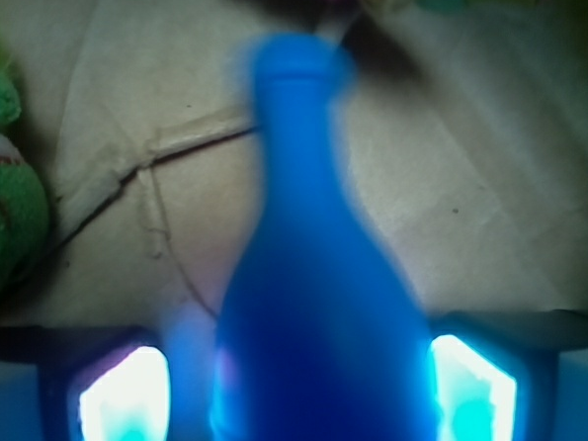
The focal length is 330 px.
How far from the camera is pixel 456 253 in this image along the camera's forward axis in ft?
0.267

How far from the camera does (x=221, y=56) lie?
0.085 meters

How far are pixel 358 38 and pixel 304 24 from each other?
14 millimetres

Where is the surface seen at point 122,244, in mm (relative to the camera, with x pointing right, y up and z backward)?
(-41, -6, -75)

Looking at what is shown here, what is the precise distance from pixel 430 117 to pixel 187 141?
2.48 inches

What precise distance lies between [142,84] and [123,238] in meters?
0.040

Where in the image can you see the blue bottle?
(309,286)

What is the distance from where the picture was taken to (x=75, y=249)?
0.238 feet

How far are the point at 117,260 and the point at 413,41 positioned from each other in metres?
0.092

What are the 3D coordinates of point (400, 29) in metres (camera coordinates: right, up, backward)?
(0.028, 0.050, -0.084)

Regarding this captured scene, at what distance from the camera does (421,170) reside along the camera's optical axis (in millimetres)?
84

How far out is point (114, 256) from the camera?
2.92 inches

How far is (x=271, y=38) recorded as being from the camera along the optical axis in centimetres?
8.5

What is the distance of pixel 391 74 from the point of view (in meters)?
0.085

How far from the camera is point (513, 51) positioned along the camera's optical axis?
8.4cm
